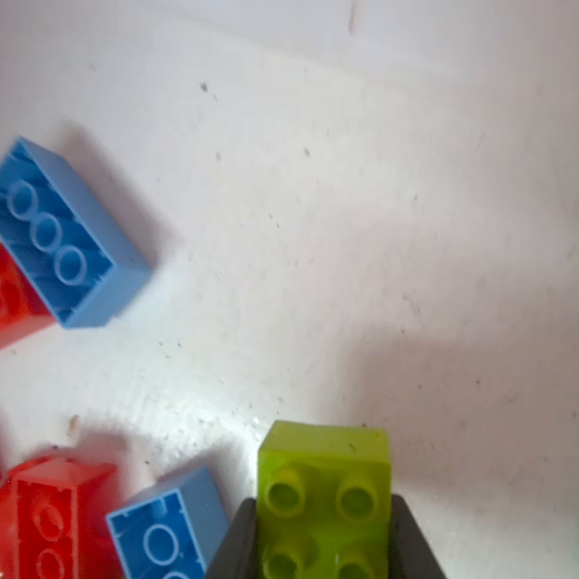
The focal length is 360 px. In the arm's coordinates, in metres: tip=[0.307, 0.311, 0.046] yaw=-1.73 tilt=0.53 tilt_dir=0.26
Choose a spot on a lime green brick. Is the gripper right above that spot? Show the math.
Lime green brick: at (323, 549)
Where the gripper would land: (309, 518)
Gap right in the image ≈ 0.007 m
Gap up in the image ≈ 0.002 m
Image right, in the arm's axes = (cos(yaw), sin(yaw)) = (cos(-1.73), sin(-1.73)) = (-0.159, -0.987)
Image up, in the arm's axes = (-sin(yaw), cos(yaw)) = (0.987, -0.159)
Move = gap right * image right + gap up * image up = 0.007 * (-0.159, -0.987) + 0.002 * (0.987, -0.159) = (0.001, -0.007) m
Goal = tip + move = (0.307, 0.311) + (0.001, -0.007) = (0.308, 0.304) m
Length of the move = sqrt(0.001^2 + (-0.007)^2) = 0.007 m
Lined up (within 0.02 m)? 0.007 < 0.02, so yes
